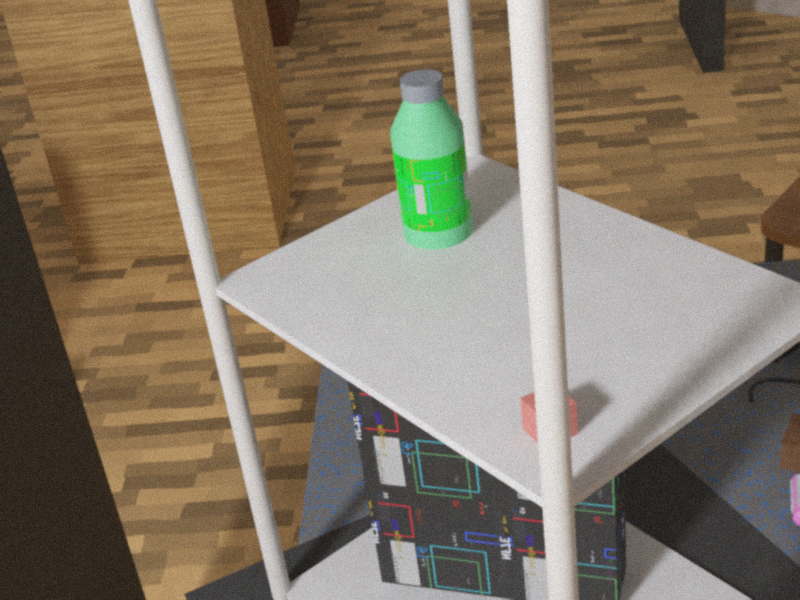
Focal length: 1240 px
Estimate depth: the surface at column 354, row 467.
1224mm
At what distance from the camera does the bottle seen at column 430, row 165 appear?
881mm
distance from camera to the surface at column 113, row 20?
2629mm
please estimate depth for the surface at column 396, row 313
853mm
